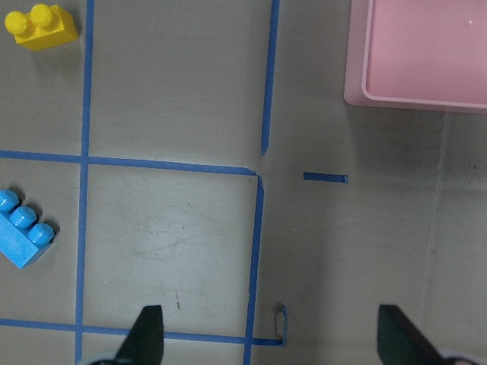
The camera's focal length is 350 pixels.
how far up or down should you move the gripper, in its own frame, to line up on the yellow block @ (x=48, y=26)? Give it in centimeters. 21.3 up
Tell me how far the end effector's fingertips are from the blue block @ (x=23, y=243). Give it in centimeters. 42.4
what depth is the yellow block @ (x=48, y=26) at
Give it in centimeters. 41.7
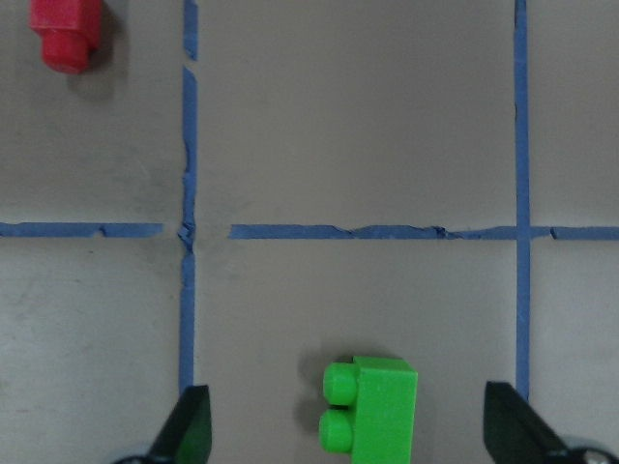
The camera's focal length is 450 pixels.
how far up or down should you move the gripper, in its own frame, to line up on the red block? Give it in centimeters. 17.3 up
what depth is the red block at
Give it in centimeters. 28.1
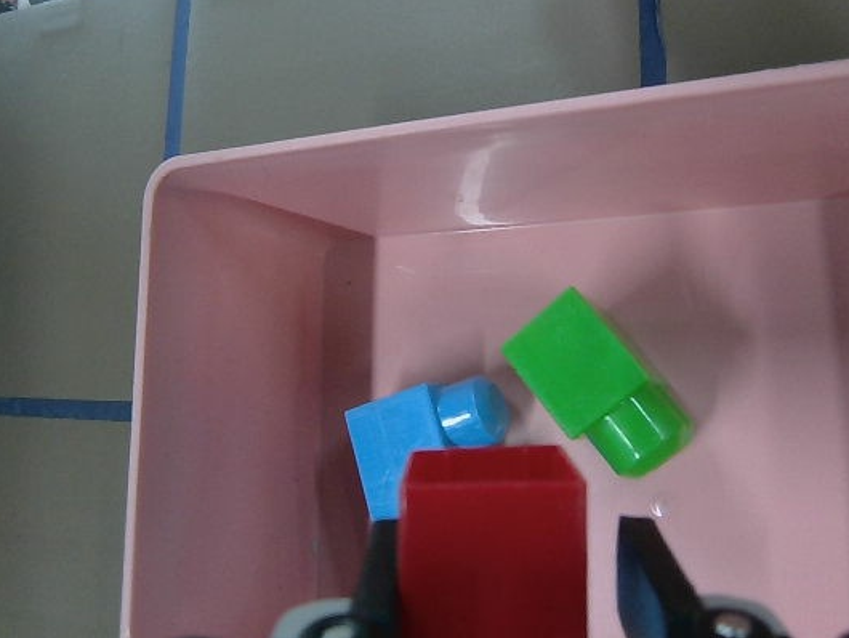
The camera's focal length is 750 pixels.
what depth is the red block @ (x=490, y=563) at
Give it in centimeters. 12.5
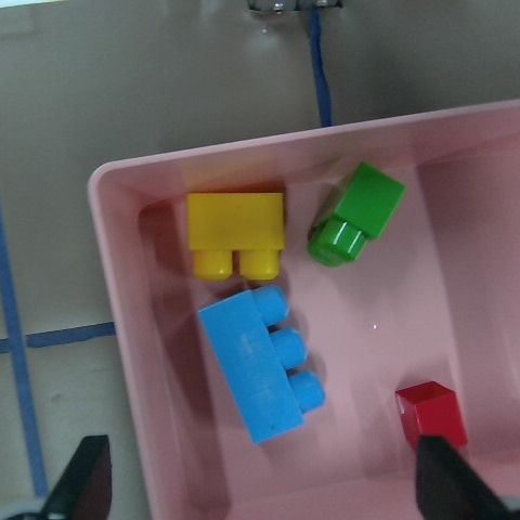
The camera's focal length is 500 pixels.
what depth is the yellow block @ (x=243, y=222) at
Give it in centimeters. 33.3
